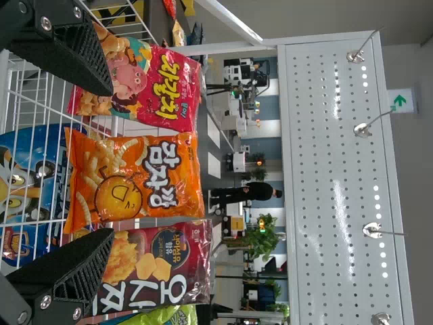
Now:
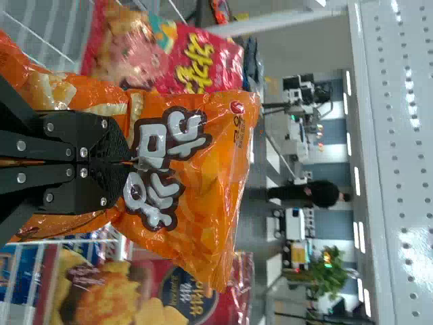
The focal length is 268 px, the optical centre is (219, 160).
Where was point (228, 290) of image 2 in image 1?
[196, 245]
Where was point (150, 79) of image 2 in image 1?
[134, 94]
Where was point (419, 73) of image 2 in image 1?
[318, 100]
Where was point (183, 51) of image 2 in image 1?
[157, 70]
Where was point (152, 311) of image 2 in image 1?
[147, 261]
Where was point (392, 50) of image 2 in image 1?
[303, 83]
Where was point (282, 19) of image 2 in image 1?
[232, 47]
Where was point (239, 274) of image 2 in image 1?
[203, 233]
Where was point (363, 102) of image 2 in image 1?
[284, 117]
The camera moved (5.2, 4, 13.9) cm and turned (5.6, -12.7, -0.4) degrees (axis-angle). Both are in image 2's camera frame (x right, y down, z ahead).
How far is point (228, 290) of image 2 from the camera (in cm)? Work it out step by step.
Same point in image 1: (196, 245)
Lens distortion: small
Without the rotation = (196, 245) rotated by (-5.6, 12.7, 0.4) degrees = (255, 276)
Shift in x = 255 - 228 = 27 px
Pixels from centre = 255 - 219 = 36 px
Depth = (focal length · move right - pixels from centre · move ahead) / shift = (268 · 5.2 - 36 · 13.9) / 27 = (1393.6 - 500.4) / 27 = 893.2 / 27 = 33.1 cm
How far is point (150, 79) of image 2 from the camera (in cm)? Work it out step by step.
Same point in image 1: (134, 94)
Lens distortion: small
Without the rotation = (134, 94) rotated by (-5.6, 12.7, 0.4) degrees = (197, 123)
Shift in x = 197 - 150 = 47 px
Pixels from centre = 197 - 219 = -22 px
Depth = (focal length · move right - pixels from centre · move ahead) / shift = (268 · 5.2 - (-22) · 13.9) / 47 = (1393.6 - (-305.8)) / 47 = 1699.4 / 47 = 36.2 cm
